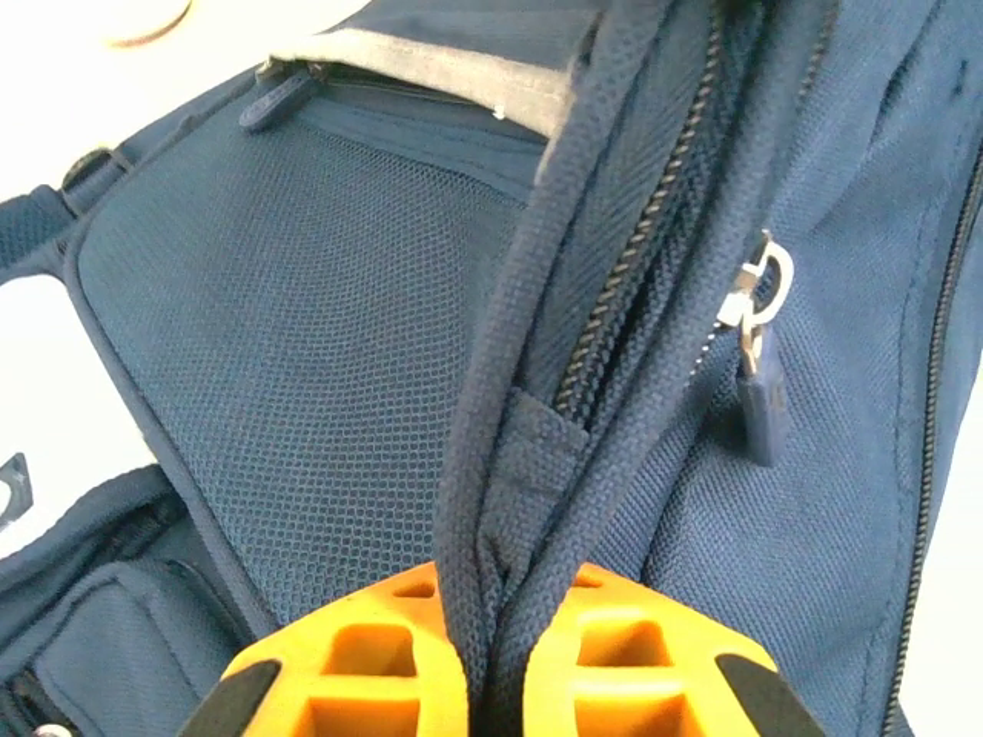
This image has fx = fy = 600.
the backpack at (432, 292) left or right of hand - Left
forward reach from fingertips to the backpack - 3 inches
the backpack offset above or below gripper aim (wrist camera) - Up by 1 inch
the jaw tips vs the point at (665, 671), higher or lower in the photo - Higher
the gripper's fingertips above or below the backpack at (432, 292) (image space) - Below
